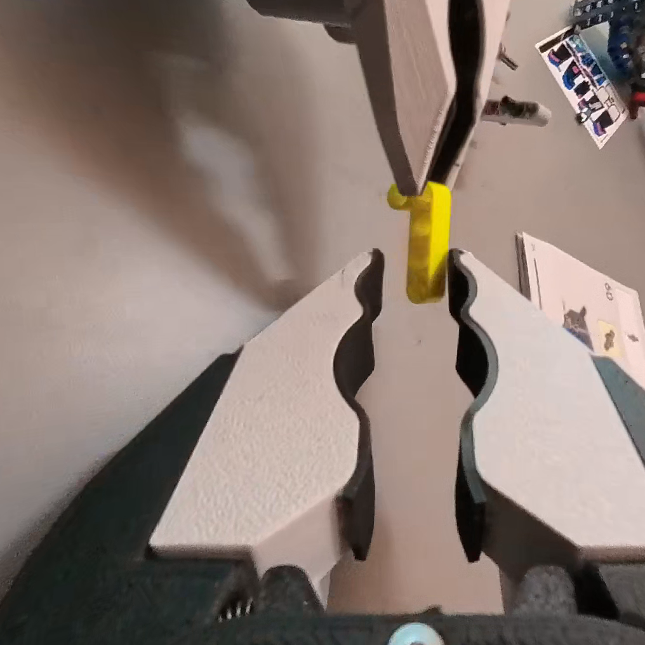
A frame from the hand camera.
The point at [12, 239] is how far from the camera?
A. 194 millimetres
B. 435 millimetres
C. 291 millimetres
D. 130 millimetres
D. 130 millimetres
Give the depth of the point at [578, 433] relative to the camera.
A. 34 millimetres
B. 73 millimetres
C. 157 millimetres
B. 73 millimetres
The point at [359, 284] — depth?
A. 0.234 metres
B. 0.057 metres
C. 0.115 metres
C. 0.115 metres
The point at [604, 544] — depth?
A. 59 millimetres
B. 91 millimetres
A. 59 millimetres
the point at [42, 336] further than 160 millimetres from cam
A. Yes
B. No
B. No
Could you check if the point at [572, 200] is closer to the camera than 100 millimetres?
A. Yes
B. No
B. No
